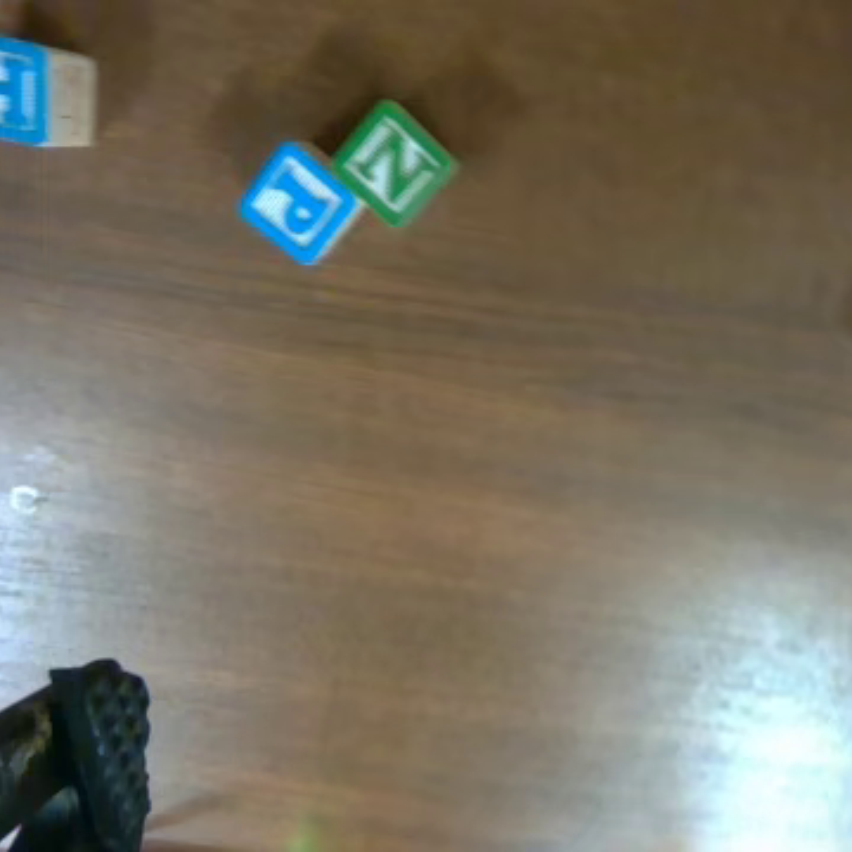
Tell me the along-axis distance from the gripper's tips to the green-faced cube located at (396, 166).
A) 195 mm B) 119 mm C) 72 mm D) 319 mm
A) 195 mm
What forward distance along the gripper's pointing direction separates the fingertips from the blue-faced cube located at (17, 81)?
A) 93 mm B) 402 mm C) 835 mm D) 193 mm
D) 193 mm
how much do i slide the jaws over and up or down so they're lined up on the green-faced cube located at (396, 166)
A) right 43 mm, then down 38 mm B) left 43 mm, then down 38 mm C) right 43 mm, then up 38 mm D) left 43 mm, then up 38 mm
D) left 43 mm, then up 38 mm
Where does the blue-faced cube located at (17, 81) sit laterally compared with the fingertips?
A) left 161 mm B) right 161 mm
A) left 161 mm
